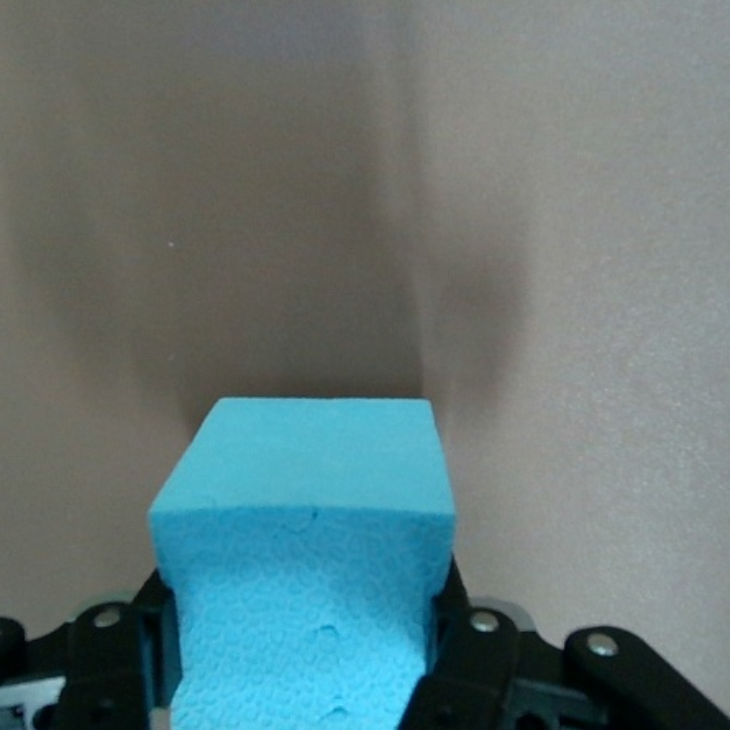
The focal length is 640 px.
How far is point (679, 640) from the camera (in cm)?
18.5
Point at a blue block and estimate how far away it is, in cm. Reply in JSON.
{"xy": [304, 515], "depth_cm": 12.1}
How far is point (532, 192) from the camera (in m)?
0.159
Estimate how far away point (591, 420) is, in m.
0.172
